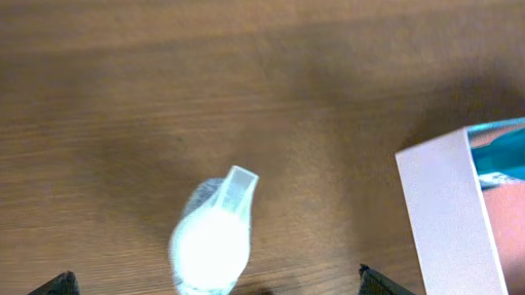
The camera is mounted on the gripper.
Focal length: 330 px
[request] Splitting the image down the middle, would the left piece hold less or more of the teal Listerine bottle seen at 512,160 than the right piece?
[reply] less
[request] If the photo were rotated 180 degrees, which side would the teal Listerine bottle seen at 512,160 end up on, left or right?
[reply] left
